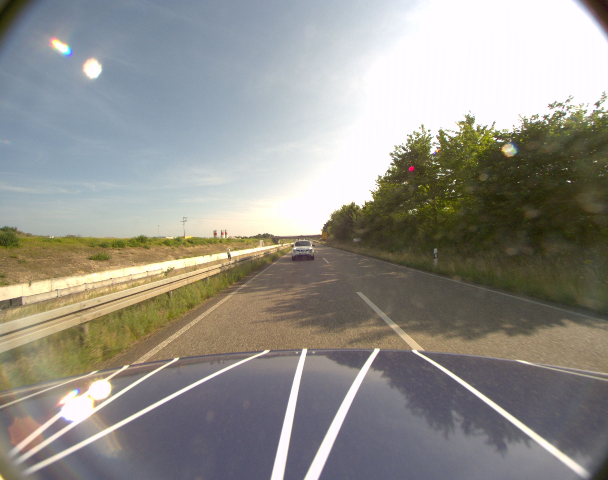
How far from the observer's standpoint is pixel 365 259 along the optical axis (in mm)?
17874

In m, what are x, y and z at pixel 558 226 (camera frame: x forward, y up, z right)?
(8.82, 0.66, 10.47)

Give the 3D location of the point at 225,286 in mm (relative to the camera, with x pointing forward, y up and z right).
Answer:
(7549, -1556, -2829)

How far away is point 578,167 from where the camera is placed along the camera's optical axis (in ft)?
24.3

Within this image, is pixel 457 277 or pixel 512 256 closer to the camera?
pixel 457 277

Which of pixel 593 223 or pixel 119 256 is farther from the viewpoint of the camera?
pixel 119 256

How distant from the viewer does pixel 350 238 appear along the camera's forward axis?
161 feet

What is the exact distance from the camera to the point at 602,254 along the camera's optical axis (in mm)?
7105

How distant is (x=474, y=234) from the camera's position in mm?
13887

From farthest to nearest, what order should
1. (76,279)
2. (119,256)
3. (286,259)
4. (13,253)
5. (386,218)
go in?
(119,256)
(13,253)
(76,279)
(386,218)
(286,259)

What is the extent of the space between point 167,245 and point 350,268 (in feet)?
251

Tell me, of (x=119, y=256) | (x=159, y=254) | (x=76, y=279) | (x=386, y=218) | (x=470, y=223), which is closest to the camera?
(x=470, y=223)

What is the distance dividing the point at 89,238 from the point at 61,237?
4.48m

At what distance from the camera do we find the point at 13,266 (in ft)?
102

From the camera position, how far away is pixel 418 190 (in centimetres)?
1817

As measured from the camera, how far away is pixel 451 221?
14.4 meters

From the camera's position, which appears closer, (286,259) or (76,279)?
(286,259)

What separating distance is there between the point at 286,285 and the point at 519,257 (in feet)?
33.7

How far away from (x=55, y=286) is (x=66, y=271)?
12899 millimetres

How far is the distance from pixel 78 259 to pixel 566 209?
62284 mm

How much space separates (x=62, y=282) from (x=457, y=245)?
42.6 metres

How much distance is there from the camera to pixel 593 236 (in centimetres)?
764

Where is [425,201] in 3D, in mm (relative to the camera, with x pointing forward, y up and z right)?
(16540, 3196, 9296)
